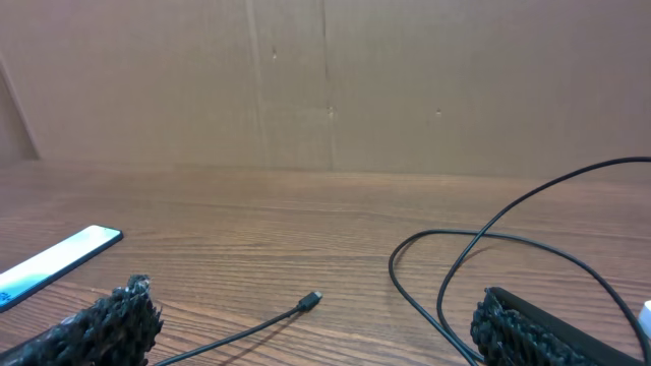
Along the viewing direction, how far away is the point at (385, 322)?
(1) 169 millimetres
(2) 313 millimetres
2
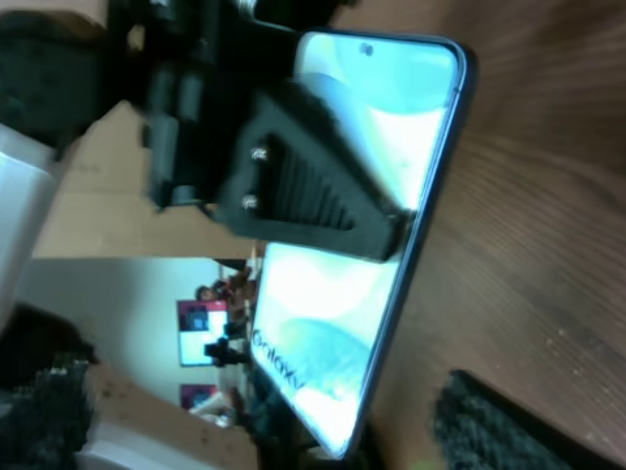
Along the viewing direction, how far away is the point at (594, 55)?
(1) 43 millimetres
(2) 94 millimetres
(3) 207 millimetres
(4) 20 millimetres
3
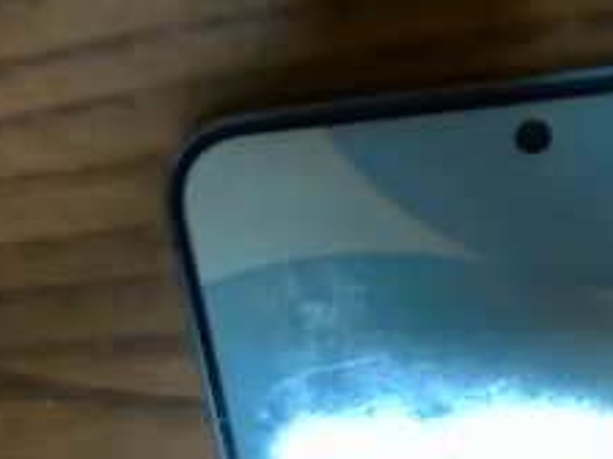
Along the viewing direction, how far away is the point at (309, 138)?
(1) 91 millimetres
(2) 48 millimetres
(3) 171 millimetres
1
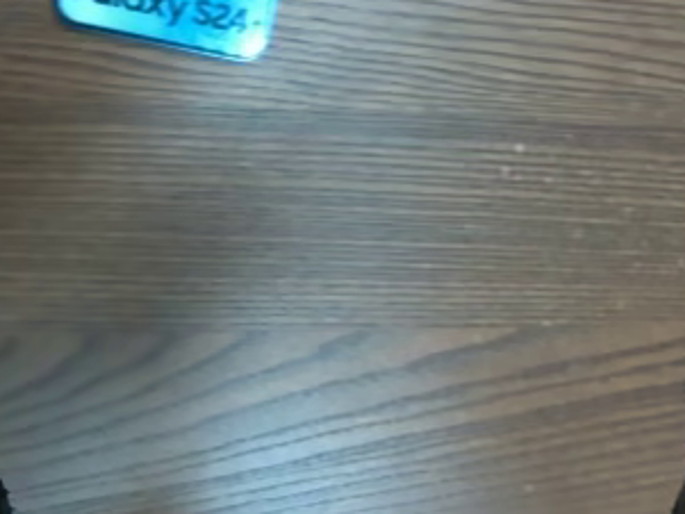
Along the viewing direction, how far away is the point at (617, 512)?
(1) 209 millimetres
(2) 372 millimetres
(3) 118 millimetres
2
